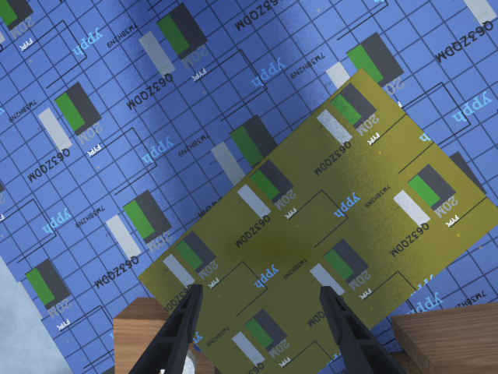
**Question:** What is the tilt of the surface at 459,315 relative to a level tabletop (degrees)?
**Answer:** 90°.

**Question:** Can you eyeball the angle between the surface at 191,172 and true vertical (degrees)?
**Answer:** 90°.

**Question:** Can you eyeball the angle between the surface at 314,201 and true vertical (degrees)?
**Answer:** 90°.

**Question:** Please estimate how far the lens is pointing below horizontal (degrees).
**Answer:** 85°.

